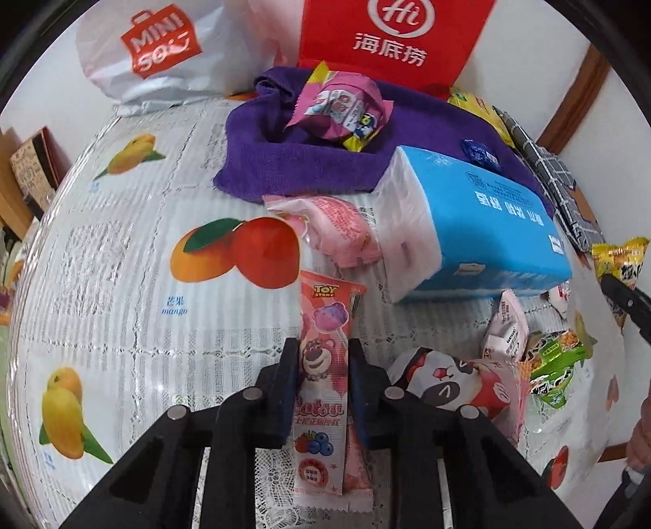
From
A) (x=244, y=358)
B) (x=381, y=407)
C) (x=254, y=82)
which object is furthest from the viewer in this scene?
(x=254, y=82)

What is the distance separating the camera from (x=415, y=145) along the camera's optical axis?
23.1 cm

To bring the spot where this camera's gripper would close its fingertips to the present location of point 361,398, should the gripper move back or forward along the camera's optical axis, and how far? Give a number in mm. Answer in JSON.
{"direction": "back", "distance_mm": 52}

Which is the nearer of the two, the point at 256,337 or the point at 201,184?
the point at 256,337

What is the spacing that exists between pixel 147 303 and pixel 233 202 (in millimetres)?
88

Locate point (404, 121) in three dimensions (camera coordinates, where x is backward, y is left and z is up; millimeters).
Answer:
(-254, -104, 202)

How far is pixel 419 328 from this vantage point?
142 millimetres

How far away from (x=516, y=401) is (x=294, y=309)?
121mm

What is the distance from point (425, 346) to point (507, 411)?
70 mm

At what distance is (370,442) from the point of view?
65 millimetres

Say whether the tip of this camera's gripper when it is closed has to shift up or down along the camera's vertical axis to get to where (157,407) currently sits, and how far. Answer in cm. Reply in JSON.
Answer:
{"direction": "down", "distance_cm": 3.1}

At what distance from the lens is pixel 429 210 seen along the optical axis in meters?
0.108

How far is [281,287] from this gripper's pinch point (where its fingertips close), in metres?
0.040

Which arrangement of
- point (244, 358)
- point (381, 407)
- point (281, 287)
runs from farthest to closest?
point (281, 287), point (244, 358), point (381, 407)

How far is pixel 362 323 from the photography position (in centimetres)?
13.9

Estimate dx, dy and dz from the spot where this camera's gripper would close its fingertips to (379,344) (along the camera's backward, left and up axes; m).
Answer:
(-0.004, -0.032, 0.000)

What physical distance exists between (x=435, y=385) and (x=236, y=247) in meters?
0.131

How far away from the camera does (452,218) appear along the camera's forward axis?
10.7 centimetres

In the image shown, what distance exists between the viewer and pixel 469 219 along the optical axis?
10.8cm

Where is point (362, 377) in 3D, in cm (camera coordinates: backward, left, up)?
(-8.9, -1.5, -3.5)

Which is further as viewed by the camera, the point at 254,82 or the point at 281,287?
the point at 254,82

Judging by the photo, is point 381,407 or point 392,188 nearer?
point 381,407

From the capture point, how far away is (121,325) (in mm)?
112

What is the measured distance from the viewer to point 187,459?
0.052 meters

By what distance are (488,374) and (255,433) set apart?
9.3cm

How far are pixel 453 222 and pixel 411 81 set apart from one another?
0.953 ft

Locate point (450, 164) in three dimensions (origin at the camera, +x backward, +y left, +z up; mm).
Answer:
(-126, -79, 73)
